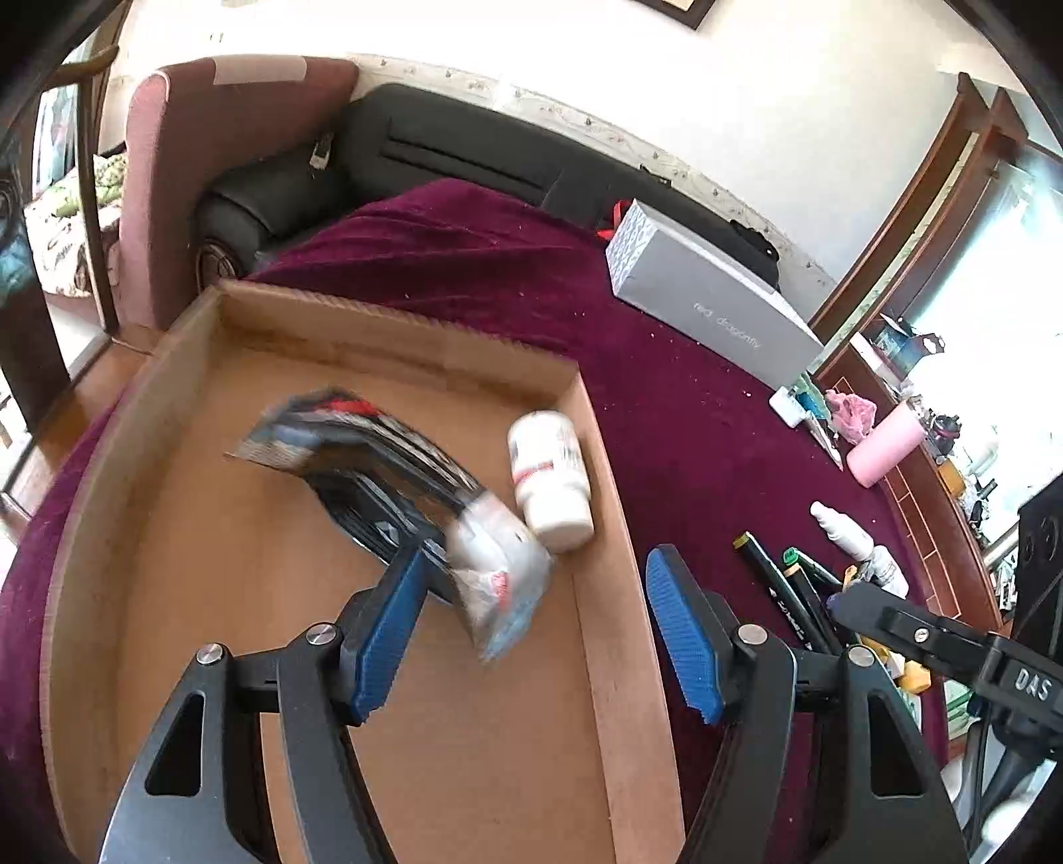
To fit around the small white bottle at pixel [551, 481], the fingers should spread 3.3 cm.
The longest measurement of the small white bottle at pixel [551, 481] is around 6.7 cm.
The segment joining the cardboard box at pixel [544, 754] and the small white bottle at pixel [551, 481] has a length of 11.4 cm.
